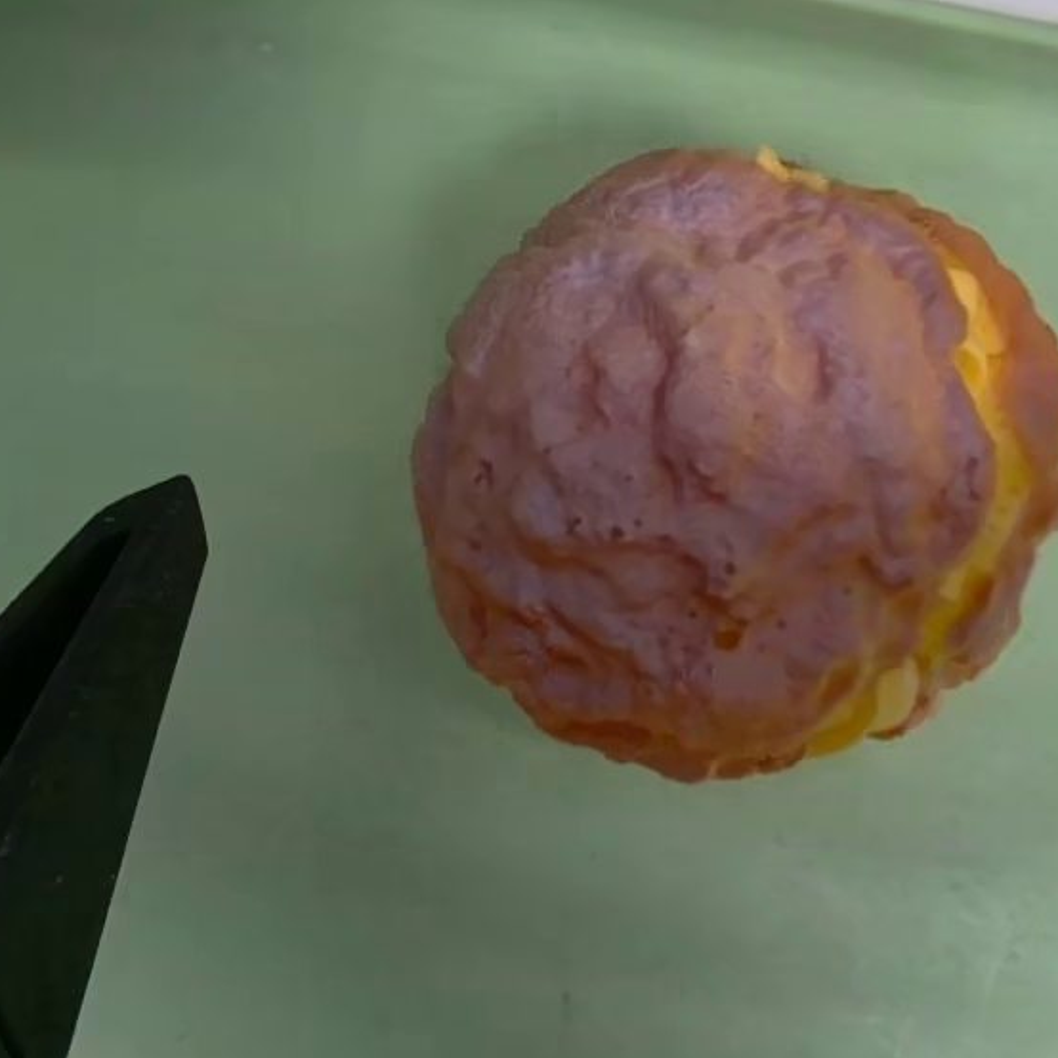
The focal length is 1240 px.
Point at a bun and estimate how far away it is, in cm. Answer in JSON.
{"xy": [740, 466], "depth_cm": 11.7}
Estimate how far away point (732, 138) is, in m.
0.17
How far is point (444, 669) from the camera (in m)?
0.18
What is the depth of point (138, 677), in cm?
10.1
